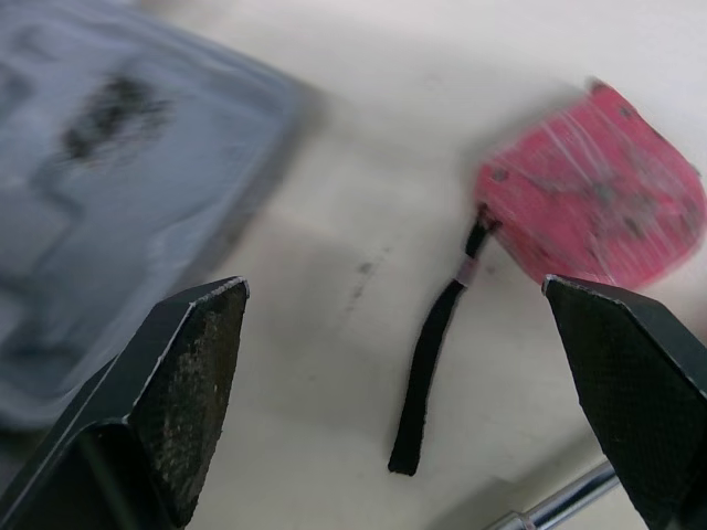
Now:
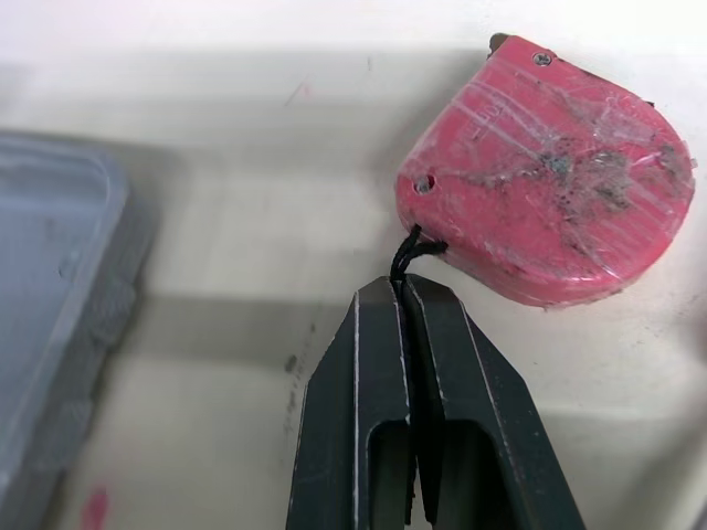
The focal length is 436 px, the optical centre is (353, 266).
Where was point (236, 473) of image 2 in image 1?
[306, 324]
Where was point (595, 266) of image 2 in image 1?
[602, 270]
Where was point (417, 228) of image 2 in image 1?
[484, 206]
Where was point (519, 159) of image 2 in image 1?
[577, 180]
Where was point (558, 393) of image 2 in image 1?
[542, 352]
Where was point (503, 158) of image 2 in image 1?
[565, 175]
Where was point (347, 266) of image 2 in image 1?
[424, 217]
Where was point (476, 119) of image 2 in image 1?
[555, 141]
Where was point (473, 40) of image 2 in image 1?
[575, 78]
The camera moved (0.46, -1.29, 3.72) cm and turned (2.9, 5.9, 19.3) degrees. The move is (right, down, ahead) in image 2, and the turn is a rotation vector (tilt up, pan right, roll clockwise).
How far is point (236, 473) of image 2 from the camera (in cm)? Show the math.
Same point in image 1: (306, 324)
Lens distortion: small
With the camera's turn undone = (306, 324) rotated by (-2.9, -5.9, -19.3) degrees = (286, 367)
Disparity in y = 367 − 473 = -106 px
Pixels from centre = 367 − 266 = 101 px
Depth = (focal length × move down − pixels from centre × move ahead) ÷ disparity = (436 × (-1.29) − 101 × 3.72) ÷ (-106) = (-562.44 − 375.72) ÷ (-106) = -938.16 ÷ (-106) = 8.9 cm
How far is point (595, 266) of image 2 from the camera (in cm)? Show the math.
Same point in image 1: (602, 270)
Lens distortion: small
With the camera's turn undone = (602, 270) rotated by (-2.9, -5.9, -19.3) degrees = (538, 220)
Disparity in x = 538 − 595 = -57 px
Pixels from centre = 538 − 353 = 185 px
Depth = (focal length × move right − pixels from centre × move ahead) ÷ disparity = (436 × 0.46 − 185 × 3.72) ÷ (-57) = (200.56 − 688.2) ÷ (-57) = -487.64 ÷ (-57) = 8.6 cm
